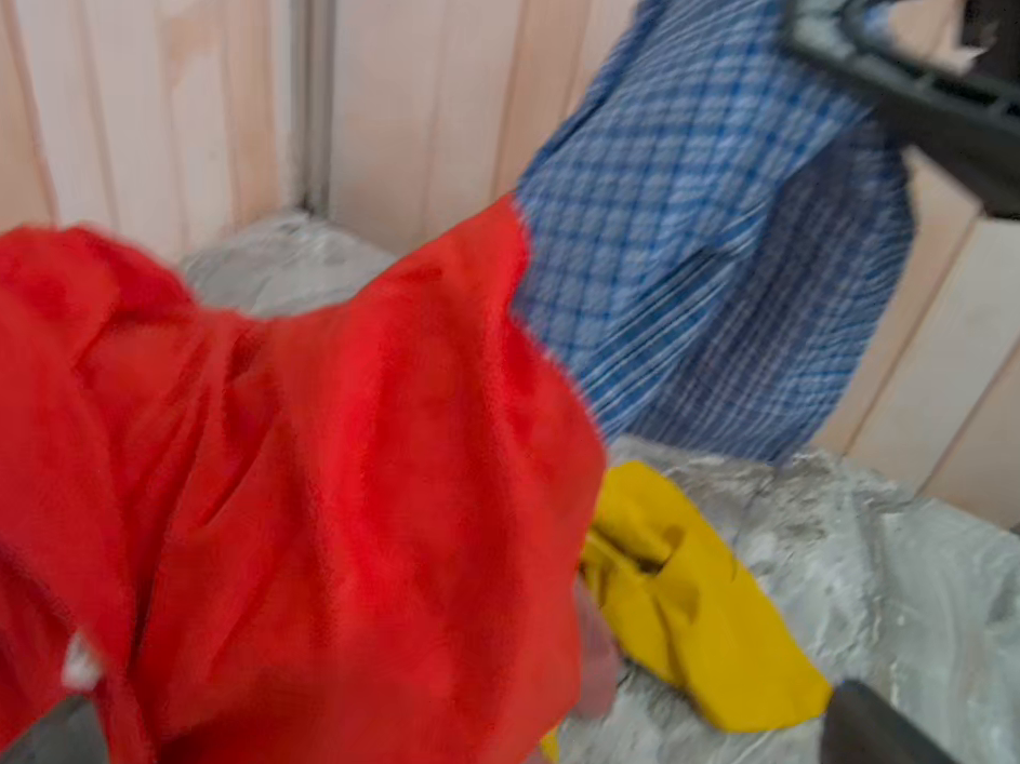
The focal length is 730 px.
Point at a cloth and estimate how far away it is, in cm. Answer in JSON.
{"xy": [715, 192], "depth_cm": 18.2}
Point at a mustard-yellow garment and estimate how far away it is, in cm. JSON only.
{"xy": [693, 620], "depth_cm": 40.1}
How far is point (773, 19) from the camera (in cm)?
17.1
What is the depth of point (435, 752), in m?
0.19
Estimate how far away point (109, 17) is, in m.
0.54
